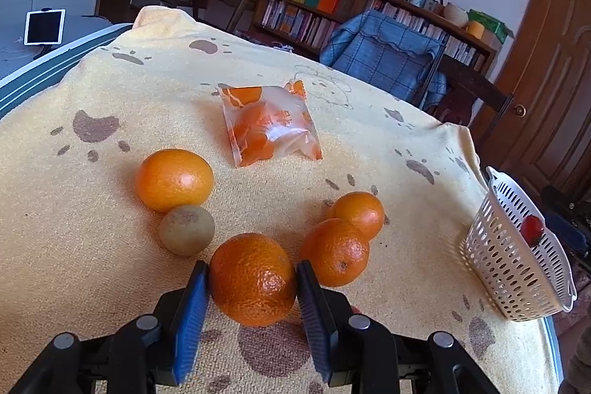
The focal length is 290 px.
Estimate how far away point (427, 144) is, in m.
0.392
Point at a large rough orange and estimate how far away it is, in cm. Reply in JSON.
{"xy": [252, 292], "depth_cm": 10.5}
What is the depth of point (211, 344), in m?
0.123
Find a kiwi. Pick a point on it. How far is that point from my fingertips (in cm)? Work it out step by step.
Where the fingertips would meet: at (252, 269), depth ≈ 13.1 cm
Kiwi: at (186, 231), depth ≈ 14.0 cm
Forward = object depth − fingertip depth = 14.0 − 13.1 = 0.9 cm
Right of the fingertips ≈ -3.3 cm
Down from the fingertips ≈ -1.7 cm
Total distance = √(forward² + right² + down²) = √(0.9² + (-3.3)² + (-1.7)²) = 3.8 cm
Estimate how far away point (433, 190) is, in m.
0.293
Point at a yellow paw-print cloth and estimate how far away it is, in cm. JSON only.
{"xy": [22, 260], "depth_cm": 11.3}
